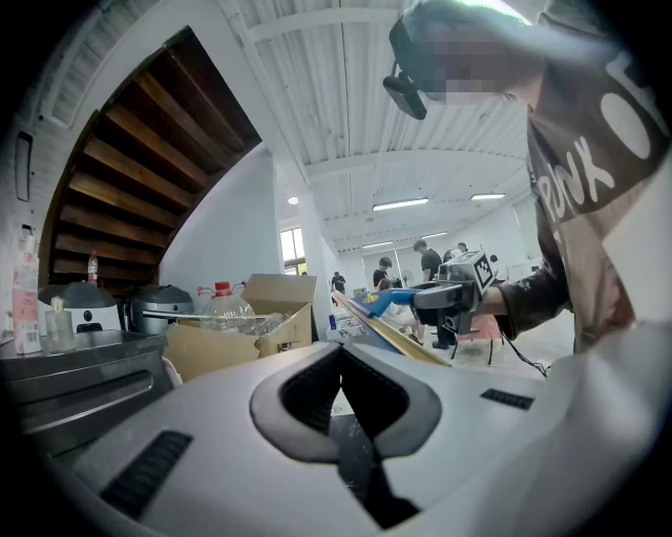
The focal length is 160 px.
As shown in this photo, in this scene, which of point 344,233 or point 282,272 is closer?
point 282,272

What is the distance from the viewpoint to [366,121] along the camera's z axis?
1.369m

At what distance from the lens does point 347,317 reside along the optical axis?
2.045 metres

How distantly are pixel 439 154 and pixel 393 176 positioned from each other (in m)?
0.841

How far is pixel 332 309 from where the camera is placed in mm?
2049

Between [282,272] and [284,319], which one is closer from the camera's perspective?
[284,319]

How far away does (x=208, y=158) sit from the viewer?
3.466 feet

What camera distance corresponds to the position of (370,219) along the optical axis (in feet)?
11.859

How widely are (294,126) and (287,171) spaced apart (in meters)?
0.529

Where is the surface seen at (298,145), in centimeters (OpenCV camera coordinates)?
(-46.0, -146.8, 160.0)

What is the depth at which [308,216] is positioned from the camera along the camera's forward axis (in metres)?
2.228

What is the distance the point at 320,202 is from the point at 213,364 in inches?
121.36

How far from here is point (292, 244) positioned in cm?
474.7

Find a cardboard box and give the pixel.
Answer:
(274, 309)

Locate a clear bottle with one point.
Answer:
[218, 305]

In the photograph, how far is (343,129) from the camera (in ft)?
4.815

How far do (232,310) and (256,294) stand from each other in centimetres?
54.1

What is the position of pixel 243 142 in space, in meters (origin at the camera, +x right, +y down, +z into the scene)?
(-0.923, -1.234, 1.181)

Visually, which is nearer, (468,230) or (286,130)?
(286,130)
